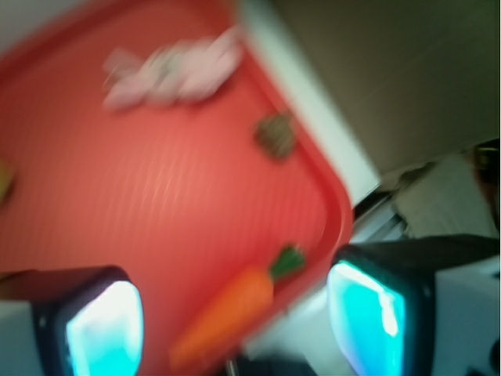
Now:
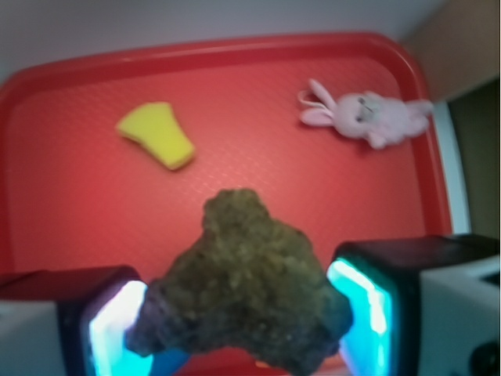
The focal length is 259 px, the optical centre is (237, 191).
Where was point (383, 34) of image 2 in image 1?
out of view
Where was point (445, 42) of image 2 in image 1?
out of view
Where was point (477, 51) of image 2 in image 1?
out of view
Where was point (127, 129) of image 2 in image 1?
out of view
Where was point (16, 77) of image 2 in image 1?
out of view
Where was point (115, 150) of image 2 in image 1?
out of view
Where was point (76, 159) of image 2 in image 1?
out of view
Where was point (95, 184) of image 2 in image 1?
out of view
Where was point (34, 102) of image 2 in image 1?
out of view
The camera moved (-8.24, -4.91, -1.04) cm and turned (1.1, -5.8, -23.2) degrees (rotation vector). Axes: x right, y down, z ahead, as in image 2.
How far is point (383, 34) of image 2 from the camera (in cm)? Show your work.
Match in image 1: out of view, so can't triangulate
Depth ≈ 23.0 cm
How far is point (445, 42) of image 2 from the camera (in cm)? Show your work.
Match in image 1: out of view, so can't triangulate
Depth ≈ 19.3 cm
